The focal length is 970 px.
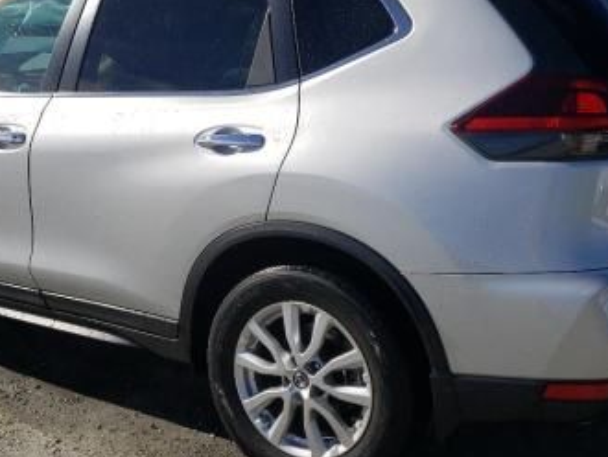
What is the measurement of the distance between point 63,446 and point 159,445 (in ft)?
1.14

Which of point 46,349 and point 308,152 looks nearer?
point 308,152

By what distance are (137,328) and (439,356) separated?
1167 millimetres

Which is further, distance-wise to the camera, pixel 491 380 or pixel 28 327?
pixel 28 327

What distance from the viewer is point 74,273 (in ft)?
11.6

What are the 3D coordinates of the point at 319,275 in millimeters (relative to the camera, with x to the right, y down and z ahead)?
(46, 142, 2959)

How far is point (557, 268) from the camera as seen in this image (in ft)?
8.73

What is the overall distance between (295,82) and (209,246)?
60 centimetres

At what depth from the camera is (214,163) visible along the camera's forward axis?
10.2 feet

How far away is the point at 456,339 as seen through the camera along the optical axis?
9.19 feet

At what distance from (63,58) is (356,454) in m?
1.82

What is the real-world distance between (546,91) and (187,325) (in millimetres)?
1421

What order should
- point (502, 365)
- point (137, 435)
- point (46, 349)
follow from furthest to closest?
point (46, 349), point (137, 435), point (502, 365)

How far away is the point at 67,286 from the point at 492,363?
1637 mm

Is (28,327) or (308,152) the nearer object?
(308,152)

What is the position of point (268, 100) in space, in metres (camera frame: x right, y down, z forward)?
(-0.11, -0.41, 3.05)

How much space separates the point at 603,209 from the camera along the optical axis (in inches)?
106

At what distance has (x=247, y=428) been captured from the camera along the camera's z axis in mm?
3243

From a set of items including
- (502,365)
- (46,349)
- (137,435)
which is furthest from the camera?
(46,349)

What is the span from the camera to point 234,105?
311 cm

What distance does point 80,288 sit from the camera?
355 cm

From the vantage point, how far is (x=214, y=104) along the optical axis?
3.16m

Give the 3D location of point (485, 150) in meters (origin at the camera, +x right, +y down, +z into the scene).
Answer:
(0.50, -0.22, 2.70)
